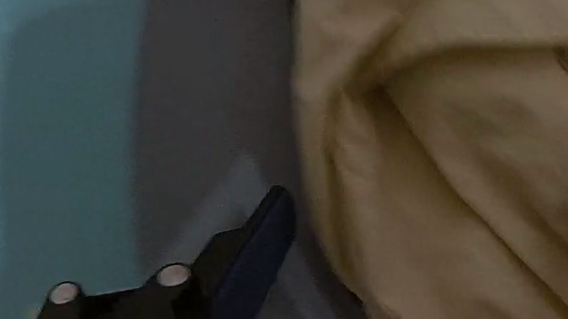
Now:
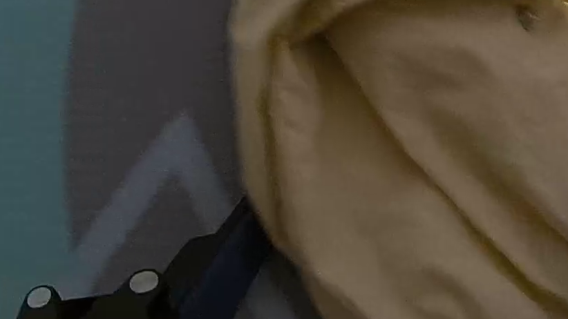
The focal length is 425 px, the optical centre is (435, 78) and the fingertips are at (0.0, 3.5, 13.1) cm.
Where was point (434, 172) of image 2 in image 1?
[484, 211]
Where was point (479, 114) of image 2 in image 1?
[525, 157]
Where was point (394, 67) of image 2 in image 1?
[446, 116]
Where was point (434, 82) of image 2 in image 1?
[484, 129]
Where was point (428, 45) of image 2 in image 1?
[477, 94]
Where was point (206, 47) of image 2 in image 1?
[268, 94]
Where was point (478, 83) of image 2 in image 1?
[524, 128]
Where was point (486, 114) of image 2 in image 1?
[532, 157]
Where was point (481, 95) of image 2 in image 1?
[527, 139]
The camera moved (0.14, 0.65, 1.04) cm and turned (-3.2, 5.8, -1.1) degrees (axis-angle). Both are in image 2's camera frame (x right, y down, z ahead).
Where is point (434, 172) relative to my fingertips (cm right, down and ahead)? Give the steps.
Match in image 1: (484, 211)
Lens distortion: too large to triangulate
Depth ≈ 10.7 cm
Right of the camera = (x - centre x) × depth / focal length = (434 - 435) × 10.7 / 425 = 0.0 cm
Down from the camera = (y - centre y) × depth / focal length = (172 - 78) × 10.7 / 425 = 2.4 cm
From the fingertips = (right, down, depth) - fingertips = (0.0, 2.4, 10.7) - (0.0, 3.5, 13.1) = (0.0, -1.1, -2.4) cm
Between the fingers? maybe
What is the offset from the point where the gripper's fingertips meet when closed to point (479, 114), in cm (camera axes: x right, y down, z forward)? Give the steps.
Match in image 1: (525, 157)
Lens distortion: too large to triangulate
Depth ≈ 11.1 cm
Right of the camera = (x - centre x) × depth / focal length = (479 - 435) × 11.1 / 425 = 1.1 cm
Down from the camera = (y - centre y) × depth / focal length = (114 - 78) × 11.1 / 425 = 0.9 cm
From the fingertips = (right, down, depth) - fingertips = (1.1, 0.9, 11.1) - (0.0, 3.5, 13.1) = (1.1, -2.6, -2.0) cm
Between the fingers? no
